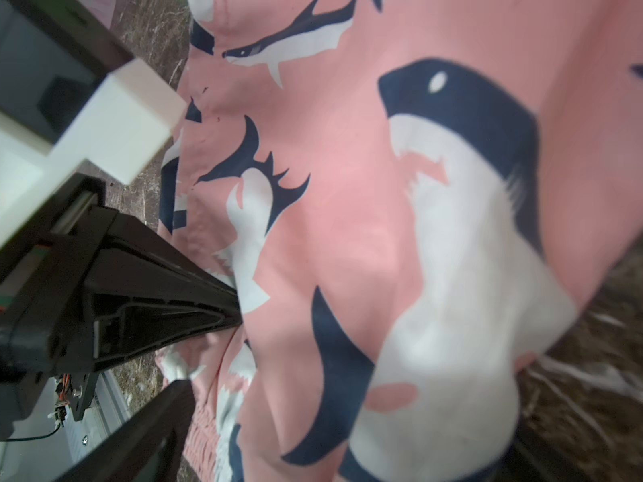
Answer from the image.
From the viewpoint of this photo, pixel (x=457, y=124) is 2.8 in away.
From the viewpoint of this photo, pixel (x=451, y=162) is 2.8 in away.
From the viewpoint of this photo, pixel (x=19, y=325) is 3.4 in away.
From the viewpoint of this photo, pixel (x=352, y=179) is 4.0 in away.
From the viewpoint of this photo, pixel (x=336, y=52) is 4.5 in away.
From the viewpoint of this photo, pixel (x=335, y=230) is 4.2 in away.
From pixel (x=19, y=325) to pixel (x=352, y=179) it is 4.7 in.
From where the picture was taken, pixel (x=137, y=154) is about 3.1 in away.
